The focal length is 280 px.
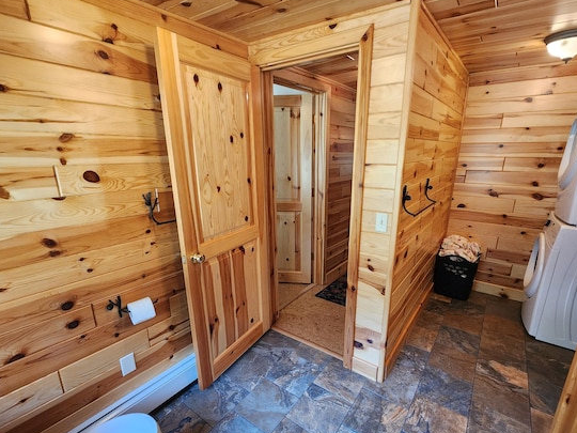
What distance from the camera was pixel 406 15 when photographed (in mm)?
1287

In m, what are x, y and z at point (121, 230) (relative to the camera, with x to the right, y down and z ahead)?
(-0.82, 0.08, 1.42)

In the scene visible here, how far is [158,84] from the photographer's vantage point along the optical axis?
4.79 ft

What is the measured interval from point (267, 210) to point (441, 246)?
1.92 m

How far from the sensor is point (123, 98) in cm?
139

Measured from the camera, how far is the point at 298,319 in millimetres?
2474

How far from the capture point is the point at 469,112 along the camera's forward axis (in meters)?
2.66

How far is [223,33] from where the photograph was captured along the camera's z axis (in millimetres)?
1725

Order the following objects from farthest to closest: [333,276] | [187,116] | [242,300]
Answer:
1. [333,276]
2. [242,300]
3. [187,116]

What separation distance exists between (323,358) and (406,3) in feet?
7.05

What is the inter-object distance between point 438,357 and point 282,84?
247cm

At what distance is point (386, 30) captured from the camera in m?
1.35

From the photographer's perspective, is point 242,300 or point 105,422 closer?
point 105,422

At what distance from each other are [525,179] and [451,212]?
0.69 meters

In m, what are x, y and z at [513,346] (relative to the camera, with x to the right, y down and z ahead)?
(1.76, 1.02, 1.98)

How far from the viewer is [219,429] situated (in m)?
1.47

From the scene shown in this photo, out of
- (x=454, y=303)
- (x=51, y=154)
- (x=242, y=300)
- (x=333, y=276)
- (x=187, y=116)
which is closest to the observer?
(x=51, y=154)

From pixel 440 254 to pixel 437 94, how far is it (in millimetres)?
1582

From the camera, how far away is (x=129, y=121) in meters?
1.42

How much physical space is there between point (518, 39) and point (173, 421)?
10.2ft

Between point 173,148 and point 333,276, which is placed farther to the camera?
point 333,276

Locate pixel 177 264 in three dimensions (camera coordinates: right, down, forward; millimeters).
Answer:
(-651, 293, 1679)

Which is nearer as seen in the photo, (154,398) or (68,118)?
(68,118)
